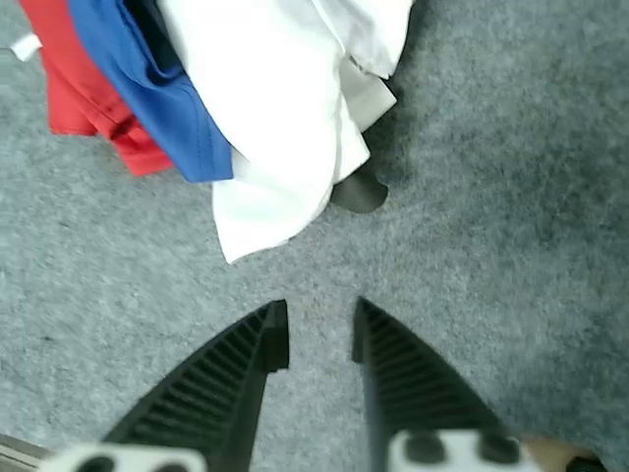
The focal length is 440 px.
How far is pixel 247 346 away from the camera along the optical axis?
4.35 inches

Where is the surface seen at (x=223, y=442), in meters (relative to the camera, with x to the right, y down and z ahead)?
(-0.016, 0.037, 0.080)

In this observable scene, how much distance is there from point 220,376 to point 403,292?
0.16 metres

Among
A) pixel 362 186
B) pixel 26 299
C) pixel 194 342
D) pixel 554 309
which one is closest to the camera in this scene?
pixel 362 186

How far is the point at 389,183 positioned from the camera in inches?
9.72

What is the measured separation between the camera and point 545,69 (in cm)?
22.5

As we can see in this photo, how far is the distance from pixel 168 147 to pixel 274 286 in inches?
3.89

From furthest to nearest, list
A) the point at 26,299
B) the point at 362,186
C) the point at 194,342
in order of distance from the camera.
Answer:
the point at 26,299, the point at 194,342, the point at 362,186

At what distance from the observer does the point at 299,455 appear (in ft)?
0.86

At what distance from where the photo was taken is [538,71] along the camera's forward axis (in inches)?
8.91

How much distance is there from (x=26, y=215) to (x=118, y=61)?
187 mm

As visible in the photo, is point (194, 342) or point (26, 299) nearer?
point (194, 342)

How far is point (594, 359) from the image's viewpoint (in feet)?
0.72

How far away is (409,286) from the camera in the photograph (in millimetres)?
244

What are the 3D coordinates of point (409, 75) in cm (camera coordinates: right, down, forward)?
(5.3, -8.8, 24.3)

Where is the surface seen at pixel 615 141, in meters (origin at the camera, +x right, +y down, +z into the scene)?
(0.149, -0.047, 0.218)

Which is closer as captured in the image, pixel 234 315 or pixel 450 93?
pixel 450 93

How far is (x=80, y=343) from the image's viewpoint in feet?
1.00

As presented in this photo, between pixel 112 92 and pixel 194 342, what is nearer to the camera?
pixel 112 92

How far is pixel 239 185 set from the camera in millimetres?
239

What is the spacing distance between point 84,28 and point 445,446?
0.22 m

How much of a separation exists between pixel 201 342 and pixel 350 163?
0.16 meters

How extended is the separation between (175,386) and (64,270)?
10.13 inches
